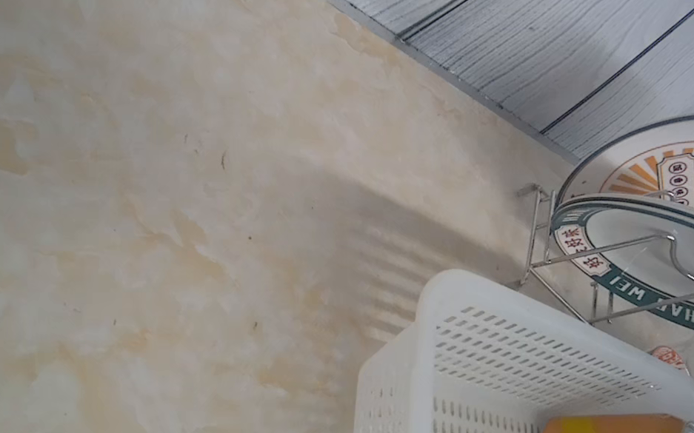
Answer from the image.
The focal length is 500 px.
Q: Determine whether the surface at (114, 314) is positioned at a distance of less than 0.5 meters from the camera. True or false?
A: true
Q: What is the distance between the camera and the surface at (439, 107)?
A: 0.504 meters
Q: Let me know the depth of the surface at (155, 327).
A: 0.272 meters
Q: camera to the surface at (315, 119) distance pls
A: 0.398 meters
